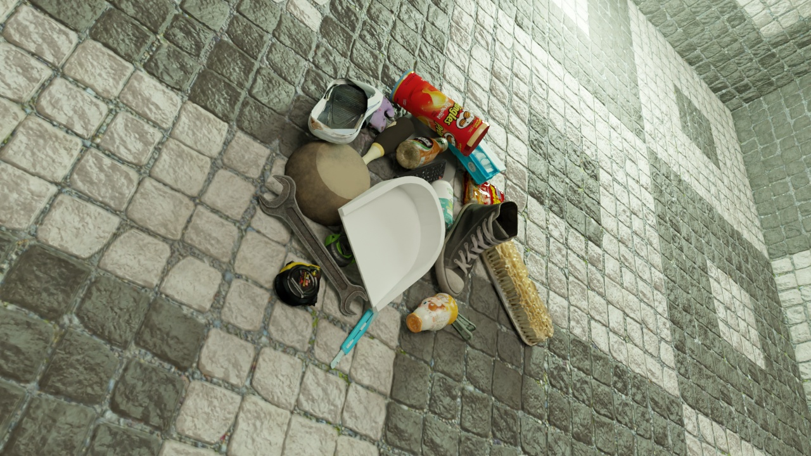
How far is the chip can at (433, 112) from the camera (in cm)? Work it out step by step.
Edges: (397, 80), (480, 142)
Actual span across the line of sight ≈ 22.6 cm
Span in the image = √((480 - 397)² + (142 - 80)²) = 104 px
Focal length ≈ 580 px
Distance = focal length · actual span / span in the image = 580 · 22.6 / 104 = 126.0 cm
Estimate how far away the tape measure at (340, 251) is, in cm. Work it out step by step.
Edges: (330, 234), (346, 266)
Actual span across the line of sight ≈ 6.3 cm
Span in the image = √((346 - 330)² + (266 - 234)²) = 36 px
Distance = focal length · actual span / span in the image = 580 · 6.3 / 36 = 101.5 cm
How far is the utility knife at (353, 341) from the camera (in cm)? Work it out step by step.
Edges: (373, 310), (331, 368)
Actual span across the line of sight ≈ 12.2 cm
Span in the image = √((373 - 331)² + (368 - 310)²) = 72 px
Distance = focal length · actual span / span in the image = 580 · 12.2 / 72 = 98.3 cm
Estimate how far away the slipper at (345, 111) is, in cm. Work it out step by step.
Edges: (363, 82), (323, 140)
Actual span across the line of sight ≈ 13.5 cm
Span in the image = √((363 - 323)² + (140 - 82)²) = 70 px
Distance = focal length · actual span / span in the image = 580 · 13.5 / 70 = 111.9 cm
